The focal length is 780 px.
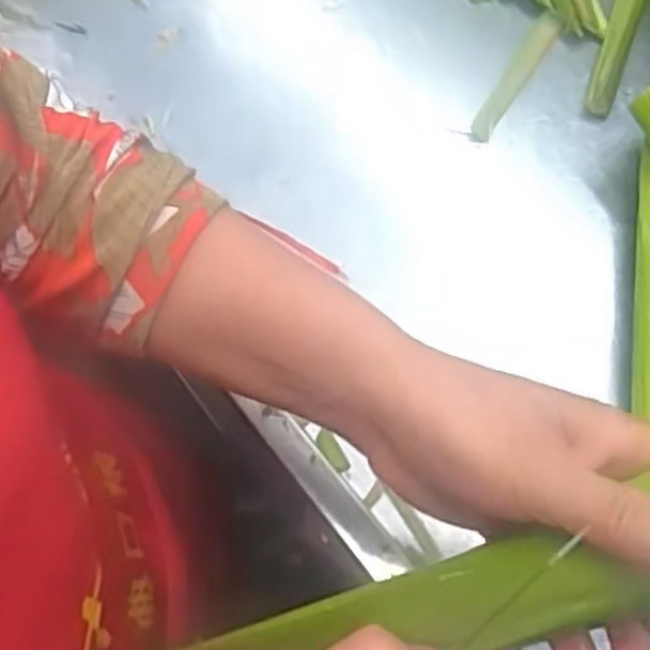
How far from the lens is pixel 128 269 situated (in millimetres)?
312

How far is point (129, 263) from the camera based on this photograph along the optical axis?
12.29 inches

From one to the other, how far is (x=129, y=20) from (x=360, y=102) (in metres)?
0.203

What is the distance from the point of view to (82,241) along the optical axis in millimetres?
310

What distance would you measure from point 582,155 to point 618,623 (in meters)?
0.346

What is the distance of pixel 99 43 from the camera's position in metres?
0.592

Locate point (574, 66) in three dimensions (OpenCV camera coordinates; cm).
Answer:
(19.1, -19.9, 57.3)

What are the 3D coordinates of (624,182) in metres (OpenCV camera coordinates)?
(0.210, -0.103, 0.539)

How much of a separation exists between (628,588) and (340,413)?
111mm

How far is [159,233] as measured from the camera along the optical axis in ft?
1.026

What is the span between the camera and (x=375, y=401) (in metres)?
0.293

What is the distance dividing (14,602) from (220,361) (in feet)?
0.356

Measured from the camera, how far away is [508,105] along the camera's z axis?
56.3 cm

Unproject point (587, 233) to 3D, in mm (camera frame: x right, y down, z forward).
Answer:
(178, -65, 529)

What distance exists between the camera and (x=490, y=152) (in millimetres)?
553

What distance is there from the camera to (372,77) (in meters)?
0.572
